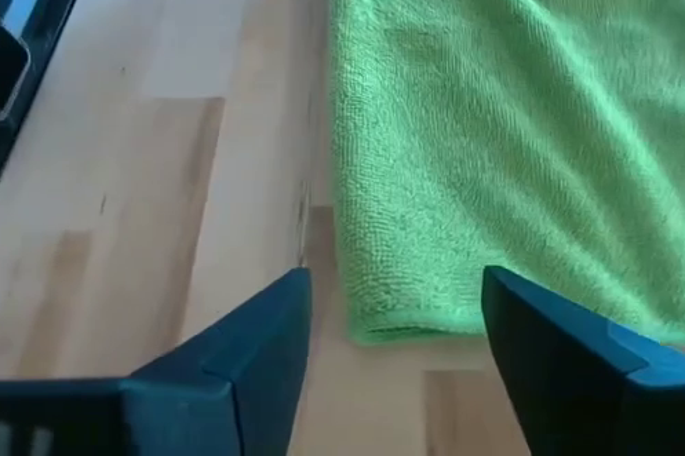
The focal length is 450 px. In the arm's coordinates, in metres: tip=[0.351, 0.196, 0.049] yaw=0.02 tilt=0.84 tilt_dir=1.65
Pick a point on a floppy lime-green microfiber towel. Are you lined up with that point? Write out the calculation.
Floppy lime-green microfiber towel: pixel (564, 97)
Where the gripper would land if lowered straight down: (395, 336)
Gap right in the picture ≈ 0.081 m
Gap up in the picture ≈ 0.106 m
Picture right, in the arm's axes = (cos(yaw), sin(yaw)) = (cos(0.02), sin(0.02)) = (1.000, 0.020)
Picture up, in the arm's axes = (-sin(yaw), cos(yaw)) = (-0.020, 1.000)
Move = gap right · picture right + gap up · picture up = 0.081 · (1.000, 0.020) + 0.106 · (-0.020, 1.000) = (0.079, 0.108) m
New position = tip + move = (0.351, 0.196) + (0.079, 0.108) = (0.430, 0.304) m
Length of the move = √(0.079² + 0.108²) = 0.134 m
Lined up (within 0.02 m)? 0.134 ≥ 0.02, so no
